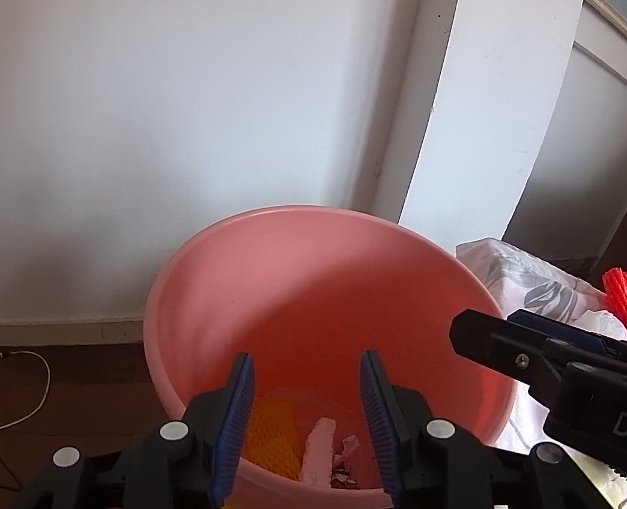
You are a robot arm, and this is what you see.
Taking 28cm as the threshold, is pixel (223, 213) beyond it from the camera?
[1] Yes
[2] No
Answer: 1
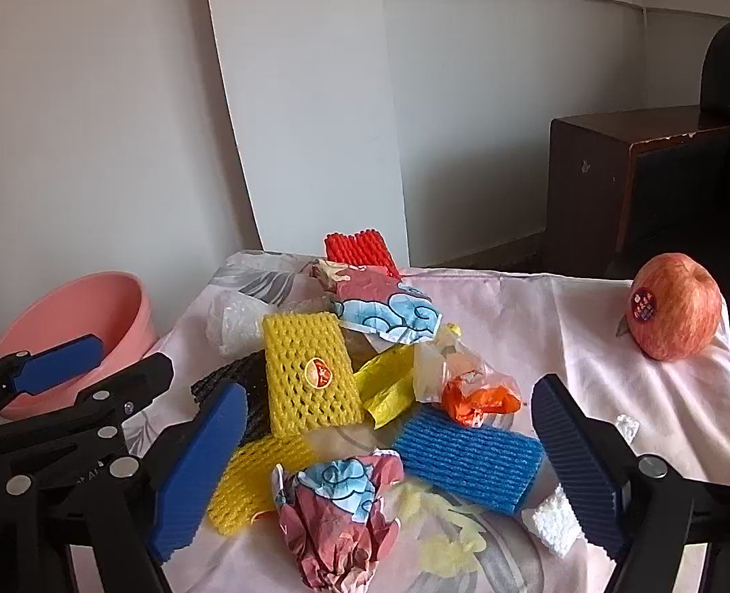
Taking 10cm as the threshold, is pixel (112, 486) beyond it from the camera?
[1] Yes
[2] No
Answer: 2
